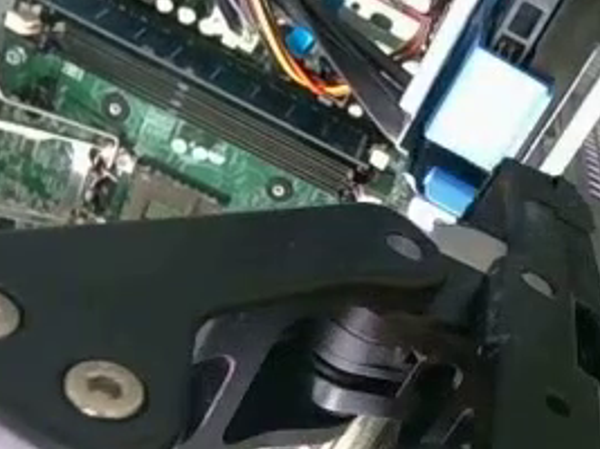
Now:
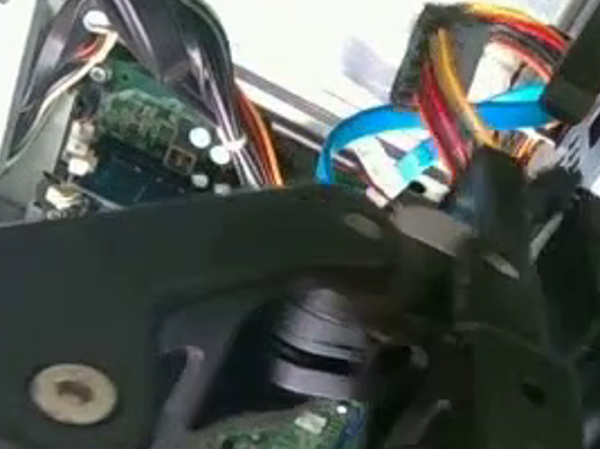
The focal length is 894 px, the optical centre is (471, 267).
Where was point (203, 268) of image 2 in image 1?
on the gripper
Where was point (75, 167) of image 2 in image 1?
out of view
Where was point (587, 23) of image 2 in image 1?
out of view
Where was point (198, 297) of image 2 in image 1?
on the gripper
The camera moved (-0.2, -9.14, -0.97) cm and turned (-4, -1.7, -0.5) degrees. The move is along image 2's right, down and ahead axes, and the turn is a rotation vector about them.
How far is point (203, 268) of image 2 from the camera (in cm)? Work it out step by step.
Same point in image 1: it moves with the camera, so can't triangulate
Depth by eye ~ 9.3 cm
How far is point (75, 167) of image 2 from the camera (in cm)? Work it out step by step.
Same point in image 1: out of view, so can't triangulate
Depth by eye ~ 33.0 cm
